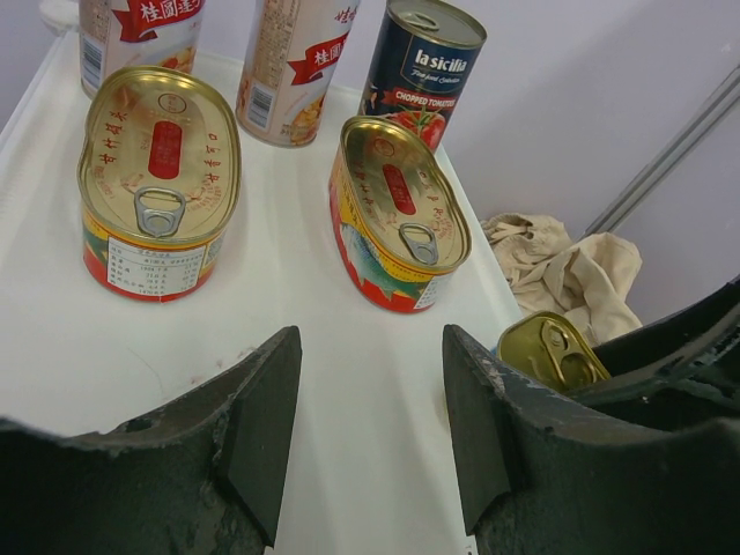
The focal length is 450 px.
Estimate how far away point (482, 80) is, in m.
0.602
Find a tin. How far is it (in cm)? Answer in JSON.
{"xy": [160, 161], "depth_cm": 22.1}
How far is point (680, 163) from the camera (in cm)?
80.6
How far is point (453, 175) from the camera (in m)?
0.383
